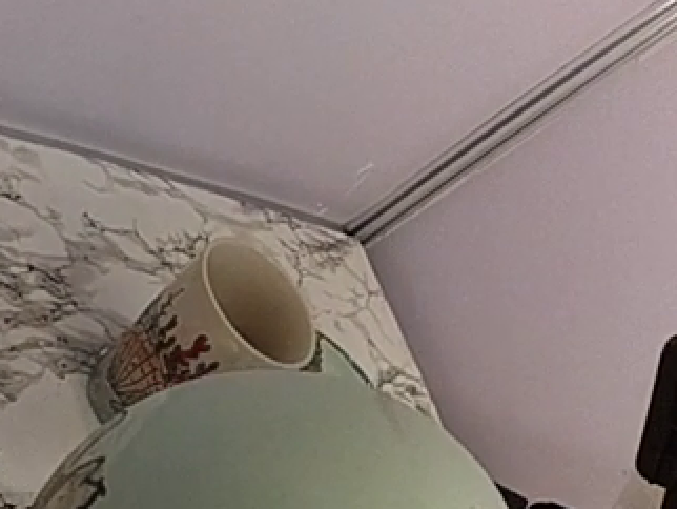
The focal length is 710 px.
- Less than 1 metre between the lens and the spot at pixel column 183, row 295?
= yes
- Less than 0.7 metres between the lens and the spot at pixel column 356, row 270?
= no
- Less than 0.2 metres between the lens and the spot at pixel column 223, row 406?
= yes
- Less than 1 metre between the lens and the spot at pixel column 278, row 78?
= yes
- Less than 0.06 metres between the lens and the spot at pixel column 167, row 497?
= no
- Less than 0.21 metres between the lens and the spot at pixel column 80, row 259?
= no
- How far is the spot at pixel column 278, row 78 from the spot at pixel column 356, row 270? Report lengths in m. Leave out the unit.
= 0.305
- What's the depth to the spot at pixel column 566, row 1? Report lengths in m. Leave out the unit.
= 0.736
